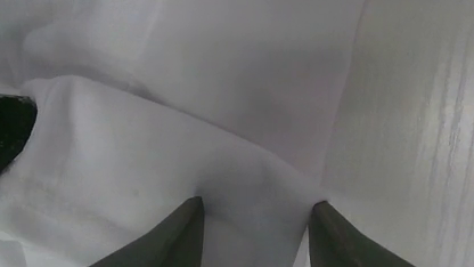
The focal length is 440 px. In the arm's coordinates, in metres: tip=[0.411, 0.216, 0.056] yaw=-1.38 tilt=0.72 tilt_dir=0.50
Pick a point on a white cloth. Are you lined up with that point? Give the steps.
White cloth: pixel (172, 18)
Going straight down, the gripper lands at: (259, 201)
Offset right in the image: about -0.042 m
Offset up in the image: about 0.066 m
Image right, in the arm's axes = (cos(yaw), sin(yaw)) = (cos(-1.38), sin(-1.38)) = (0.190, -0.982)
Image up, in the arm's axes = (-sin(yaw), cos(yaw)) = (0.982, 0.190)
Move = offset right * image right + offset up * image up = -0.042 * (0.190, -0.982) + 0.066 * (0.982, 0.190) = (0.057, 0.054) m
New position = tip + move = (0.411, 0.216) + (0.057, 0.054) = (0.468, 0.270) m
Distance to move = sqrt(0.057^2 + 0.054^2) = 0.079 m
Lined up (within 0.02 m)? 0.079 >= 0.02, so no
